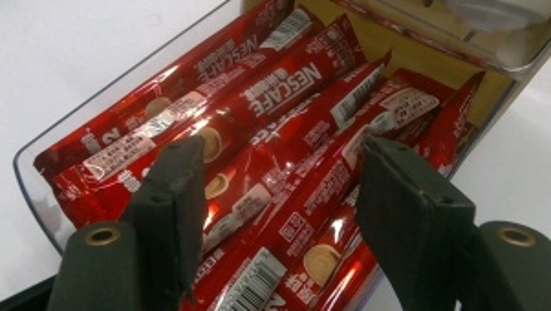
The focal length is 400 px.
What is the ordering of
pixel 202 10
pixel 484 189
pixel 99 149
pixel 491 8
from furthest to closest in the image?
pixel 202 10 > pixel 484 189 > pixel 99 149 > pixel 491 8

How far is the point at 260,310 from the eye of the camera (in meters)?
0.131

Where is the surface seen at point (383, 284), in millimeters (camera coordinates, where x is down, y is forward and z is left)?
(60, 193, -50)

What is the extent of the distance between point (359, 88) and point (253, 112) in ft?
0.155

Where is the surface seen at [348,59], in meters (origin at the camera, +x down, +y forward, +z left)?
(-0.046, 0.191, -0.035)

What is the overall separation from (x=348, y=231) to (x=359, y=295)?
2.9 centimetres

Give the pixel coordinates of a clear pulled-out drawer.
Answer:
[33,183]

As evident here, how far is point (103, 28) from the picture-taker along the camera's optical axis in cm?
28.0

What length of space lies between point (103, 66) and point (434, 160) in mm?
211

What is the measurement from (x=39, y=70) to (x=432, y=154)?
0.778 feet

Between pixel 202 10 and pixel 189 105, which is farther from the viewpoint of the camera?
pixel 202 10

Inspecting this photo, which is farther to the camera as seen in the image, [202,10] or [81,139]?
[202,10]

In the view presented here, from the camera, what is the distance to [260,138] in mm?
161

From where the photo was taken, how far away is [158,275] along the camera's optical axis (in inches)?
2.88

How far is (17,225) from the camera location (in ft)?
0.589

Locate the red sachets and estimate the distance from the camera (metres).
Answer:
(271, 149), 0.159 metres

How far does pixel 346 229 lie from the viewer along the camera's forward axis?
5.92 inches

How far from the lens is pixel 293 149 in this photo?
6.31 inches

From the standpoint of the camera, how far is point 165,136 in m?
0.150
